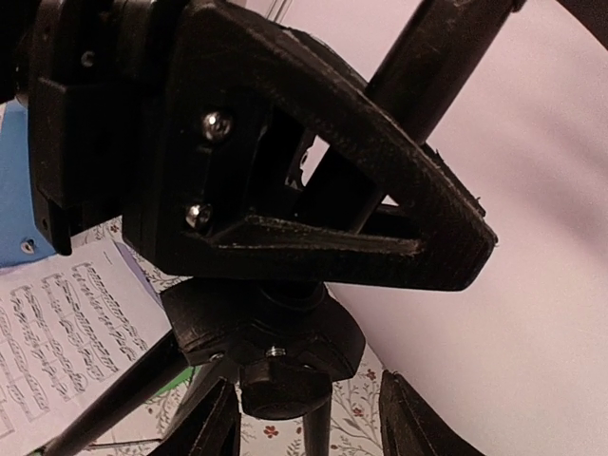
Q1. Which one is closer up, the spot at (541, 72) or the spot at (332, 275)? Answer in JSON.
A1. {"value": "spot at (332, 275)"}

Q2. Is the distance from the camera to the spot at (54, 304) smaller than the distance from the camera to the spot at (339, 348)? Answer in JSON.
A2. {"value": false}

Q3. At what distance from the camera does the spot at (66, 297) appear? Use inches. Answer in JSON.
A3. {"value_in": 12.2}

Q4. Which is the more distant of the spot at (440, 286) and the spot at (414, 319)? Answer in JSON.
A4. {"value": "spot at (414, 319)"}

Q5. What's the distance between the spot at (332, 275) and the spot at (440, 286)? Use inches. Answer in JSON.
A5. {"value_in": 1.0}

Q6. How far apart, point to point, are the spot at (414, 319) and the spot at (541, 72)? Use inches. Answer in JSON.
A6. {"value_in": 15.6}

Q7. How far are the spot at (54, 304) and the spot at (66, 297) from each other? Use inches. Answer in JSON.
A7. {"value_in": 0.7}

